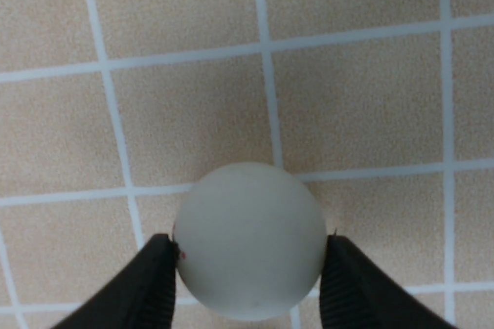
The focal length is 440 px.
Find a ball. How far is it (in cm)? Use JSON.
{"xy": [249, 231], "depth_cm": 10.3}
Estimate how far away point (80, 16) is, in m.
0.127
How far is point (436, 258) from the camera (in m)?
0.134
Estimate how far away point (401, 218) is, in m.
0.132
